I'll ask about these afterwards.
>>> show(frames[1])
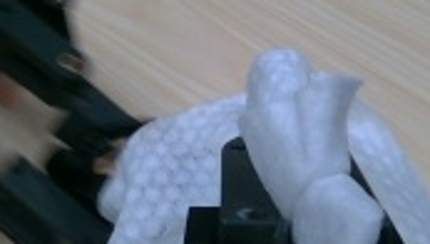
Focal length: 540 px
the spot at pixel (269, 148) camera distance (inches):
3
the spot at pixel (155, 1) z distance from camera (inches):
11
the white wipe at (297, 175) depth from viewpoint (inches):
3
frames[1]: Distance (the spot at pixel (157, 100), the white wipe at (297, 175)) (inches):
6
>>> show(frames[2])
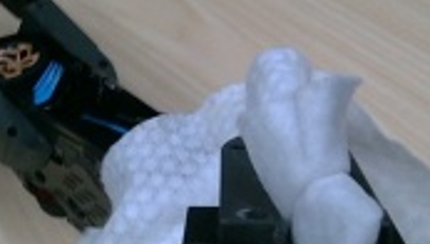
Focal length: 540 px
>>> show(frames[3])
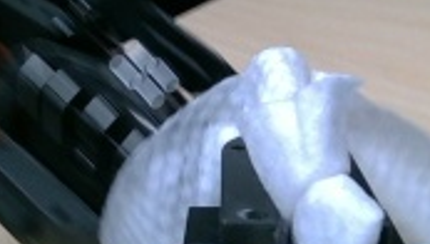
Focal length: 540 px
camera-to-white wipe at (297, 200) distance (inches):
3
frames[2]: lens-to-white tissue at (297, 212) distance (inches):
3
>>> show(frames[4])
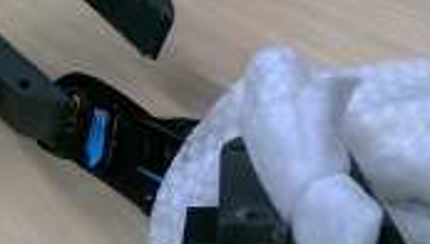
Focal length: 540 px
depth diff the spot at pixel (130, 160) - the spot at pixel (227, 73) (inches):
-4
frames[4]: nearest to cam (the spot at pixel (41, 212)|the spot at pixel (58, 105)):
spot at pixel (58, 105)
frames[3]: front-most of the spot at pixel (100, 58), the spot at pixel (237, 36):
spot at pixel (100, 58)
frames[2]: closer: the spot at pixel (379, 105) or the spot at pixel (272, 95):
spot at pixel (272, 95)
